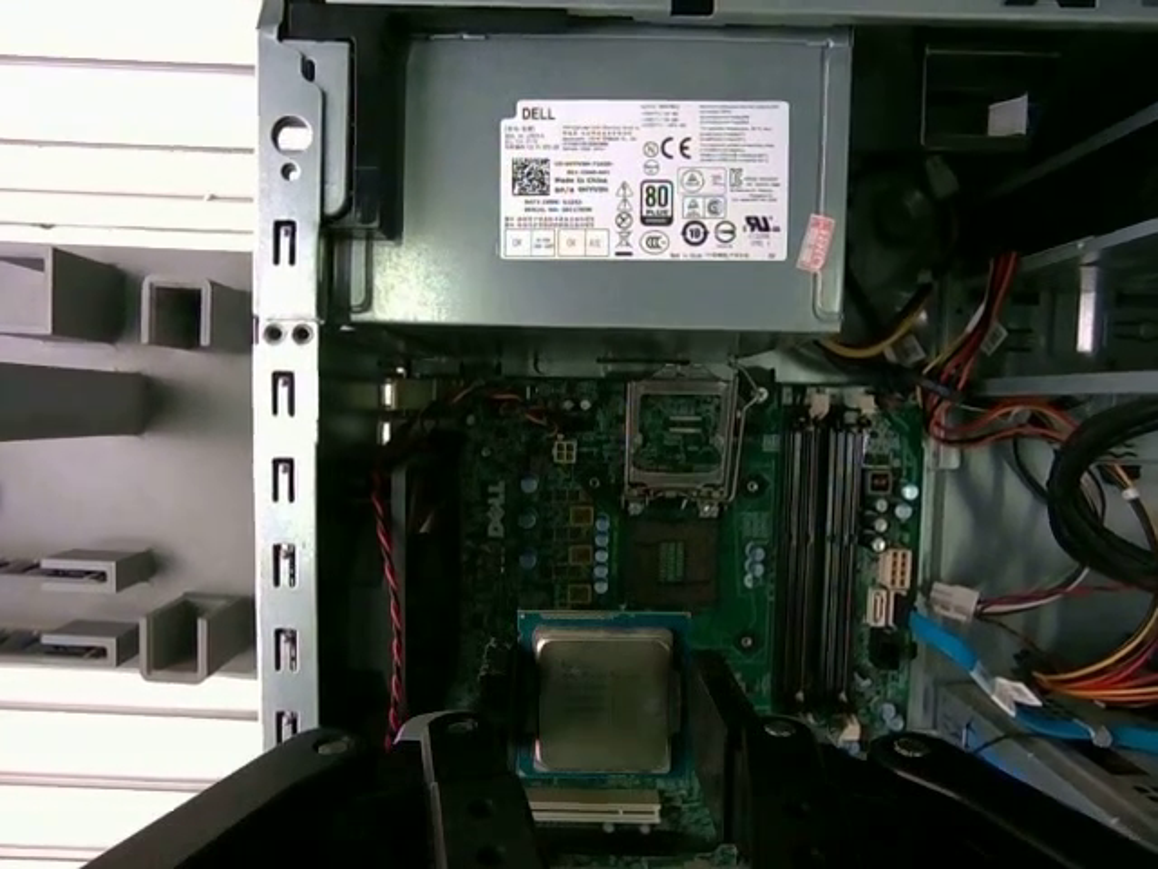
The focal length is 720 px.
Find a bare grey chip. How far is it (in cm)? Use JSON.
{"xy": [605, 678], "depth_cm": 15.6}
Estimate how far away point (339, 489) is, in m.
0.191
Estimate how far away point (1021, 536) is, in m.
0.358
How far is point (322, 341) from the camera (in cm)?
18.3
